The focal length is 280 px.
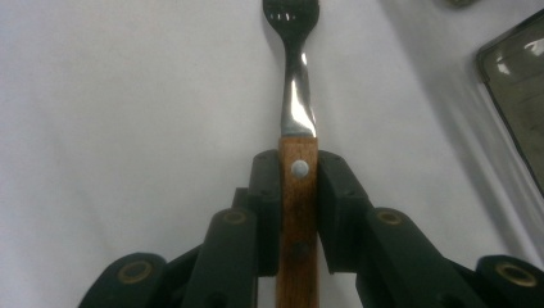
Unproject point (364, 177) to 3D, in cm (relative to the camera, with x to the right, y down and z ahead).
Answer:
(3.9, 1.0, 11.6)

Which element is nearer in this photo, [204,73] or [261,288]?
[261,288]

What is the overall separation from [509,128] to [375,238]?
0.329 ft

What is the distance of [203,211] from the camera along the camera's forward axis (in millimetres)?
112

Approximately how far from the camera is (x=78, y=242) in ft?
0.357

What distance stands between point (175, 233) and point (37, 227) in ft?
0.174

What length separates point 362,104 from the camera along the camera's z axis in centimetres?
11.9

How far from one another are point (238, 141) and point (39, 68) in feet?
0.284

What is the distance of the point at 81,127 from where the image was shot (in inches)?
4.41

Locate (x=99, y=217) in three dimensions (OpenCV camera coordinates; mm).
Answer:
(-68, 25, 110)

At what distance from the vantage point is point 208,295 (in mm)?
45

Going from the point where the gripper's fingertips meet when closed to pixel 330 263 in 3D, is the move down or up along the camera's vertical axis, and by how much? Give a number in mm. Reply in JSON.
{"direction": "down", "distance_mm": 23}

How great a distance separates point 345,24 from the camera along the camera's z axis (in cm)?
12.1

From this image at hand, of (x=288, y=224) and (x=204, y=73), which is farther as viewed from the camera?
(x=204, y=73)

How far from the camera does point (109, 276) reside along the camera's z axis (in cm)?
5.4

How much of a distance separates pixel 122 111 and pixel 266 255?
8.5 centimetres

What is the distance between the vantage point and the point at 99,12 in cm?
11.6

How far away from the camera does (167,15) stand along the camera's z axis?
11.8 cm

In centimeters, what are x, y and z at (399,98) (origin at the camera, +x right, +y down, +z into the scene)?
(5.5, -2.4, 11.9)

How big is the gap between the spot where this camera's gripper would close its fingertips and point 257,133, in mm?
21

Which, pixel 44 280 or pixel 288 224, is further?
pixel 44 280

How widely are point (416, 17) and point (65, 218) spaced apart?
170mm

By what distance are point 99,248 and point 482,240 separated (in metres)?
0.157

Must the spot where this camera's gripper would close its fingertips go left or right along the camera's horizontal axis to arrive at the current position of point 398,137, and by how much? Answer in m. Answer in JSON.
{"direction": "right", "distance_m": 0.045}

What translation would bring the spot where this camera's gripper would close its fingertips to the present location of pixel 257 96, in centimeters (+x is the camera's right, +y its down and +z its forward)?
(-1.5, -3.0, 0.4)
